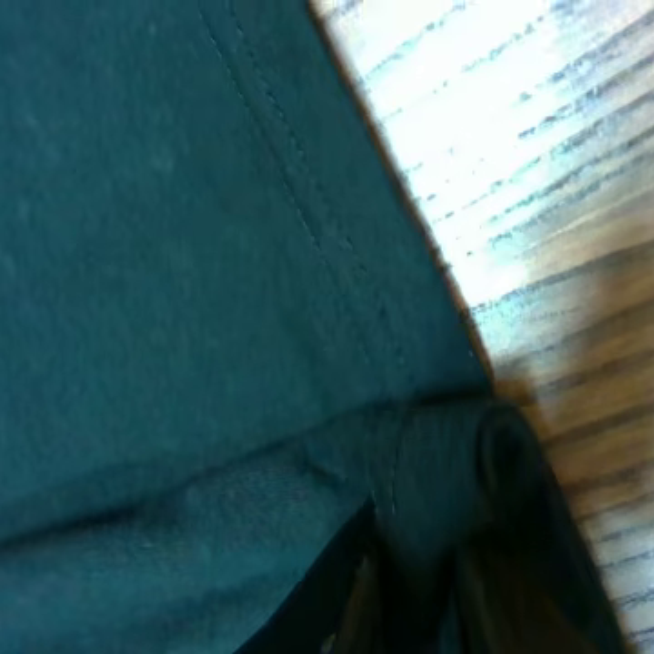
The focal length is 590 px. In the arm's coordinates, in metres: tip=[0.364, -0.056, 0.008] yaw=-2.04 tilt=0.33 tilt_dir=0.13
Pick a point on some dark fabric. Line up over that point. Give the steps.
Dark fabric: at (153, 327)
Going straight down, the gripper lands at: (422, 520)
Gap right in the image ≈ -0.057 m
Gap up in the image ≈ 0.031 m
Image right, in the arm's axes = (cos(yaw), sin(yaw)) = (cos(-2.04), sin(-2.04)) = (-0.452, -0.892)
Image up, in the arm's axes = (-sin(yaw), cos(yaw)) = (0.892, -0.452)
Move = gap right * image right + gap up * image up = -0.057 * (-0.452, -0.892) + 0.031 * (0.892, -0.452) = (0.053, 0.037) m
Target = tip + move = (0.364, -0.056) + (0.053, 0.037) = (0.417, -0.019) m
Length of the move = sqrt(0.053^2 + 0.037^2) = 0.065 m
Lined up already (within 0.02 m)? 0.065 >= 0.02, so no
